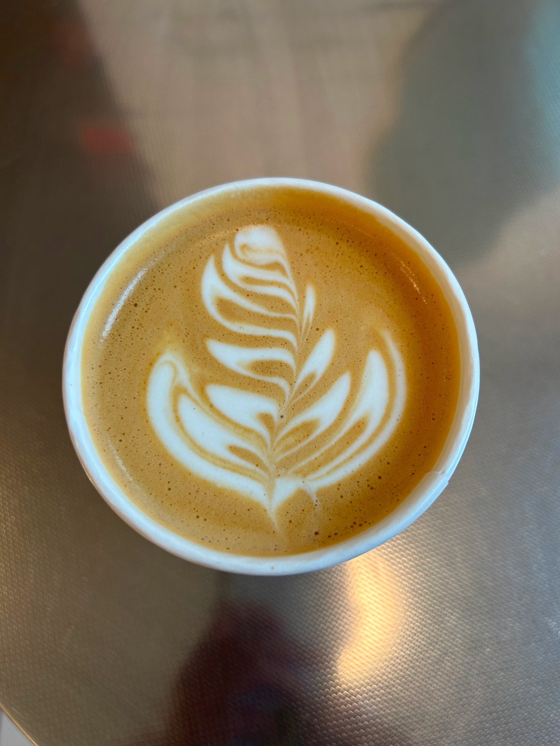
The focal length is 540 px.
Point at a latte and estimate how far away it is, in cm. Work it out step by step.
Location: (269, 370)
Endpoints: (84, 406), (454, 335)
Apparent size = sqrt((454 - 84)^2 + (406 - 335)^2) = 377 px
Physical size: about 7.8 cm
Depth = focal length * physical size / apparent size = 540 * 7.8 / 377 = 11.2 cm
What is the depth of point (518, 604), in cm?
12.8
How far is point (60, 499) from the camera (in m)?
0.131
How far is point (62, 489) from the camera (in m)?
0.131
